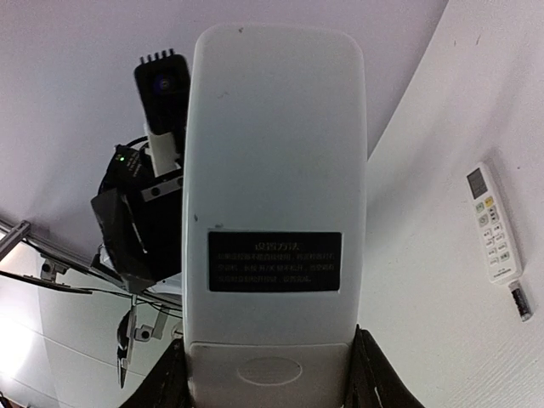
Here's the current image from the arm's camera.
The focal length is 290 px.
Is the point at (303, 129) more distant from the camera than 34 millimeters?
yes
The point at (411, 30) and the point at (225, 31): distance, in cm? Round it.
63
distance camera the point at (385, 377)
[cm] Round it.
6
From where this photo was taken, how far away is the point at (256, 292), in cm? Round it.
8
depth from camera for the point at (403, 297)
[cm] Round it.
37
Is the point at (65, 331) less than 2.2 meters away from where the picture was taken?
yes
